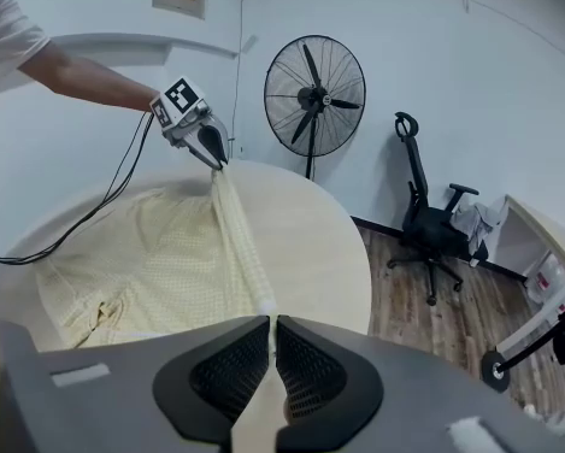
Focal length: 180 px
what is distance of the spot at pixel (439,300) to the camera approximately 101 centimetres
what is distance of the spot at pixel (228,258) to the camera approximately 27 centimetres
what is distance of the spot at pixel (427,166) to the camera approximately 118 centimetres
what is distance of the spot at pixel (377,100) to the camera approximately 112 centimetres
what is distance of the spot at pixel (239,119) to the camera approximately 151 centimetres
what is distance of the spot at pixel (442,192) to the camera approximately 121 centimetres
